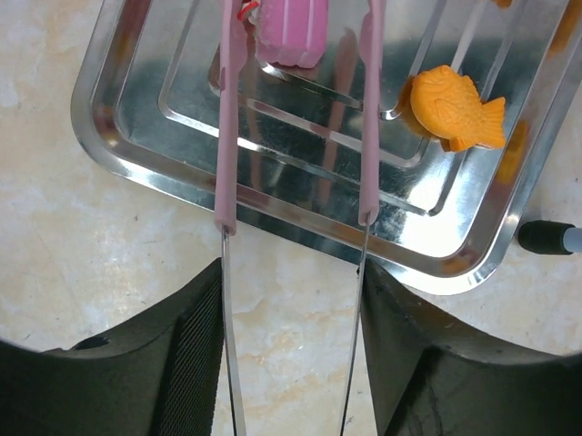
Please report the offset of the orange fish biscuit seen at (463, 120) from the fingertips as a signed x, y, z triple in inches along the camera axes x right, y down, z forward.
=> (3.6, -2.8, 2.5)
